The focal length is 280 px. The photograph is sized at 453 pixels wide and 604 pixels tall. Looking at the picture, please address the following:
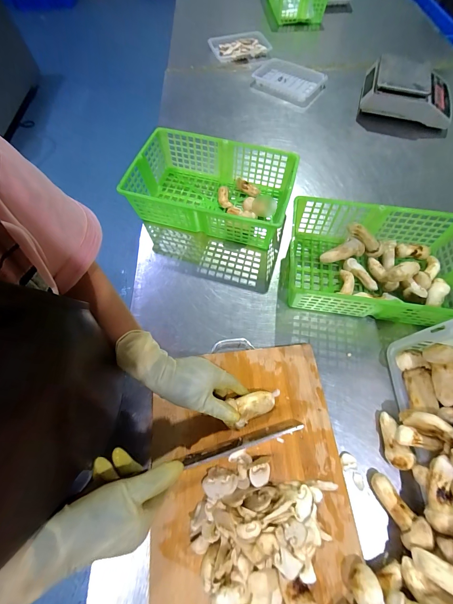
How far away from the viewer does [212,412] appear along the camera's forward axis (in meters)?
0.396

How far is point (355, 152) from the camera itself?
2.384 feet

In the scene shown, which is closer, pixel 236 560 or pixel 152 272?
pixel 236 560

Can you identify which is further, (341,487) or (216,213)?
(216,213)

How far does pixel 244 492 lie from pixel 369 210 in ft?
1.724

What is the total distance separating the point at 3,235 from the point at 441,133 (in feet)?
3.544

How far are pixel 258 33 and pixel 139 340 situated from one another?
3.844ft

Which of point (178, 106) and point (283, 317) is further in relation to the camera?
point (178, 106)

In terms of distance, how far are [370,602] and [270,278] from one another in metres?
0.462

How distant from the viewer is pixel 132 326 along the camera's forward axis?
1.302ft

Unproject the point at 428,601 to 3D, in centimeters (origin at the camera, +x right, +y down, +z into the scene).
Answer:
(23.9, 34.9, 36.4)

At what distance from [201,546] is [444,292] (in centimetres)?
57.8

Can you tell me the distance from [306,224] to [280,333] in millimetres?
245

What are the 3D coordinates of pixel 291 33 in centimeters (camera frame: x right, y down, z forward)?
(25.8, -106.6, 99.1)

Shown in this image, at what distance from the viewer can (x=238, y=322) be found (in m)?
0.538

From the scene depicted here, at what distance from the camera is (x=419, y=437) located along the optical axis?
0.428 metres

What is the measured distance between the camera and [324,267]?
585 millimetres

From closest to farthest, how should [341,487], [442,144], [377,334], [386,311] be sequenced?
[341,487] < [386,311] < [377,334] < [442,144]

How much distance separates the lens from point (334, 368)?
508 millimetres

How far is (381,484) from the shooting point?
1.406 ft

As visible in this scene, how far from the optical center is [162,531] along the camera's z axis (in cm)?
40.8

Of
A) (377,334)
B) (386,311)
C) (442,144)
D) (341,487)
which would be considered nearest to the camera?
(341,487)

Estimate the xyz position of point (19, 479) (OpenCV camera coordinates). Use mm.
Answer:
(-162, 137, 234)
